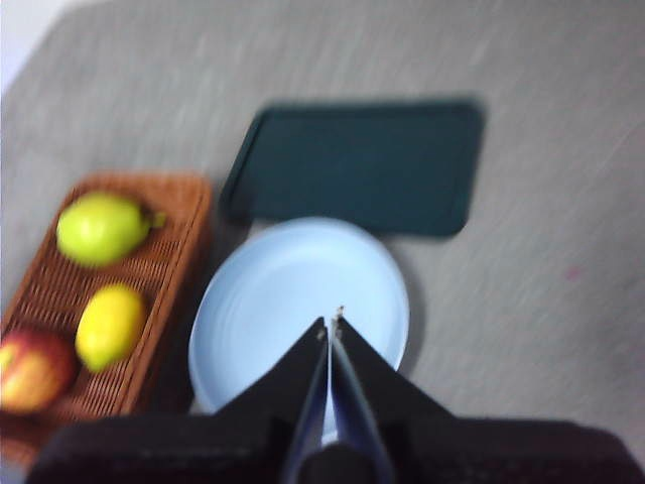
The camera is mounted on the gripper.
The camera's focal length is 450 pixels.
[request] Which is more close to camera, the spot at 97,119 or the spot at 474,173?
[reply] the spot at 474,173
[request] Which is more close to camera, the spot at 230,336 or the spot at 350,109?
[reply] the spot at 230,336
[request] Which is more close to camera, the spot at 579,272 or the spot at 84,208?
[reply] the spot at 579,272
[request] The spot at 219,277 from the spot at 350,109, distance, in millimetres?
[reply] 230 millimeters
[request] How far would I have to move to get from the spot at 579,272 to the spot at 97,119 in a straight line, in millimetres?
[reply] 661 millimeters
